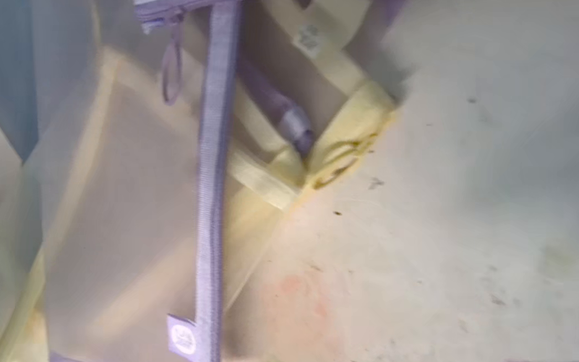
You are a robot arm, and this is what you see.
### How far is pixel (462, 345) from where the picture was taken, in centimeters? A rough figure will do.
Around 16 cm.

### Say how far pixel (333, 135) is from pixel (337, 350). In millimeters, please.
They're about 94 mm apart.

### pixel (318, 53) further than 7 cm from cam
Yes.

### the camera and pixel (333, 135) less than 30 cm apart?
Yes.

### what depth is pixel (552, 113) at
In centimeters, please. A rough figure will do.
Around 14 cm.

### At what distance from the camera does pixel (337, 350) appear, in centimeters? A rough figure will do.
18 cm.

